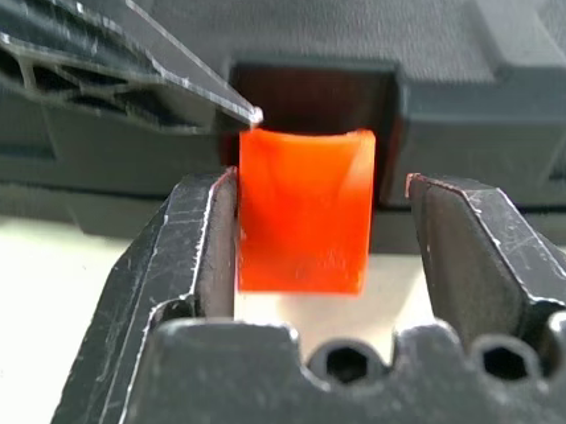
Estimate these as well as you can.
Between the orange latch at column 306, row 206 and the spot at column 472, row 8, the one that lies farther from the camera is the spot at column 472, row 8.
